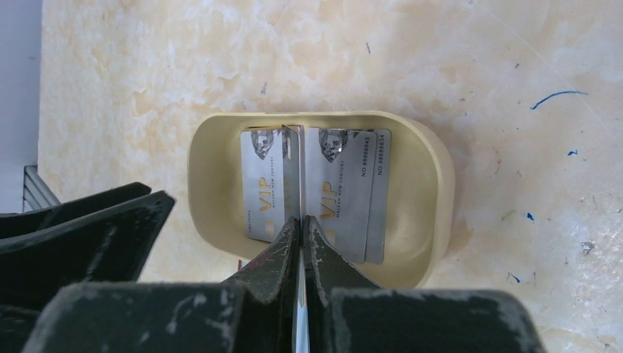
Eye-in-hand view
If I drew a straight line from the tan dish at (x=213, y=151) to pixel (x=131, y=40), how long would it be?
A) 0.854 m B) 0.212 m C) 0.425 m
B)
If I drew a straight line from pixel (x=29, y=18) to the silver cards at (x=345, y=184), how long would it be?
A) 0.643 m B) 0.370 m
A)
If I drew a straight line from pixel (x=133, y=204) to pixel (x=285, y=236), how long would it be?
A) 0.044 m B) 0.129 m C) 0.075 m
B)
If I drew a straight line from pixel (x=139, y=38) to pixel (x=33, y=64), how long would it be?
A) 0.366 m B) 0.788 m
A)
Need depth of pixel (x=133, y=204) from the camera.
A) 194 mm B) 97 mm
A)
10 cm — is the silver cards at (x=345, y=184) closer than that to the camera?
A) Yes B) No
B)
